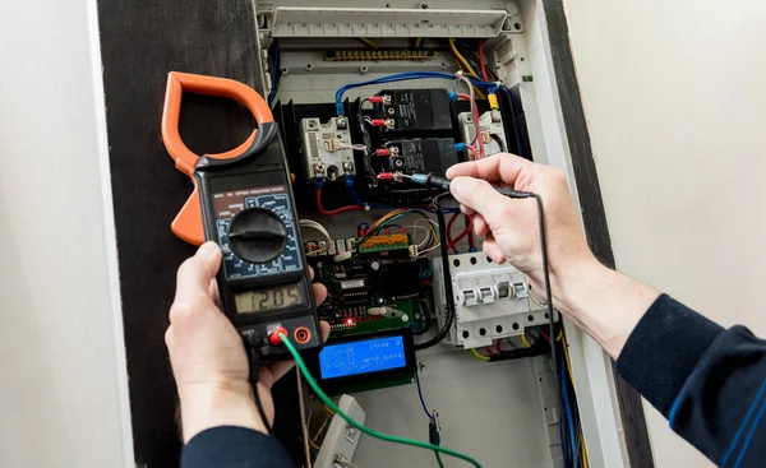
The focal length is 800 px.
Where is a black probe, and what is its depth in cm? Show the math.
Pixel: (446, 185)
Endpoints: (401, 176), (534, 195)
Size in pixels = sqrt((534 - 401)^2 + (195 - 176)^2) = 134 px
True size: about 11.3 cm
Distance = focal length * true size / size in pixels = 800 * 11.3 / 134 = 67.5 cm
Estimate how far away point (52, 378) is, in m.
0.614
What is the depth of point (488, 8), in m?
0.795
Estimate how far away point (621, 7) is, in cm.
84.4
